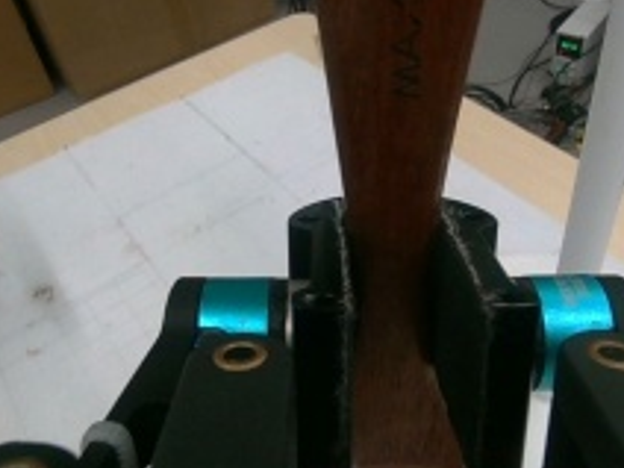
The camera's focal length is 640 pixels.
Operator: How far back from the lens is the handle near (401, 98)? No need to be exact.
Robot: ~8 centimeters
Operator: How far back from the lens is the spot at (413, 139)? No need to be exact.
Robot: ~8 centimeters
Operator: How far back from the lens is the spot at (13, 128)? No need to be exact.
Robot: ~188 centimeters
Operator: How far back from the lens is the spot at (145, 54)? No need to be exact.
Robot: ~199 centimeters
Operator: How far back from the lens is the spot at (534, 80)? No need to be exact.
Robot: ~173 centimeters
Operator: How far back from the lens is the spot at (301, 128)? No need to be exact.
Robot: ~60 centimeters
